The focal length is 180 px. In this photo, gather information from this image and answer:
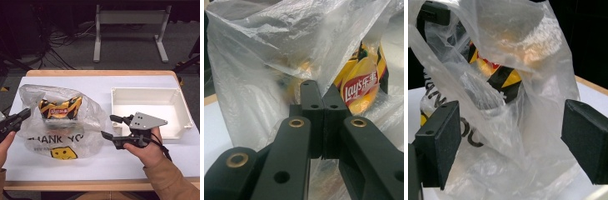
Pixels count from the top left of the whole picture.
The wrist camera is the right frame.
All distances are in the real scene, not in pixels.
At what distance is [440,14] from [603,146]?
0.912 ft

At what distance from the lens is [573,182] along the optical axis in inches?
10.22

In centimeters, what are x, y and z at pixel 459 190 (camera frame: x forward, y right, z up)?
(22.4, -6.2, -11.4)

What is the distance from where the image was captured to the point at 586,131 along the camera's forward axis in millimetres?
82

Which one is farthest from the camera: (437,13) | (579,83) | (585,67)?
(585,67)

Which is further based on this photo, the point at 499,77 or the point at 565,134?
the point at 499,77

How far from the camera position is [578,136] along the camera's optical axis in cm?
8.8

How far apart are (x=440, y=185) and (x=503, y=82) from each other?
165mm

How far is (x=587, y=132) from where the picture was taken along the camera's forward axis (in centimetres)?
8.1

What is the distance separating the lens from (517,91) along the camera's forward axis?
22.8 cm

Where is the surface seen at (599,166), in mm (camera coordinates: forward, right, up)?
(73, 36, -26)

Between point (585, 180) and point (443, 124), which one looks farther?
point (585, 180)

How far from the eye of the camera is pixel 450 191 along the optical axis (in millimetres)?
224

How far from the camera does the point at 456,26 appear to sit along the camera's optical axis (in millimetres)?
276

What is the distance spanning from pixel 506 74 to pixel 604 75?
1.51 meters

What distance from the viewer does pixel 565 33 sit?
138.9cm
